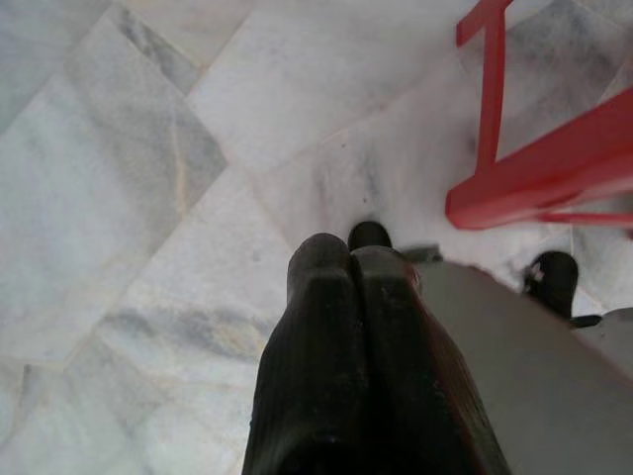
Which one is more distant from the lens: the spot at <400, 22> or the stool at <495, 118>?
The spot at <400, 22>.
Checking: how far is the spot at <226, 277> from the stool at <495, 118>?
About 0.445 m.
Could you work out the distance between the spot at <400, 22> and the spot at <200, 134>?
About 0.358 m.
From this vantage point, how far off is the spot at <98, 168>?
About 0.652 m.
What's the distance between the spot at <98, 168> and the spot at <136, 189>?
About 0.073 m.
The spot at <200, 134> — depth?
About 0.641 m.
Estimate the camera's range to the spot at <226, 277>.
About 0.642 m.
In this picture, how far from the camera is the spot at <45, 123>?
About 0.657 m.
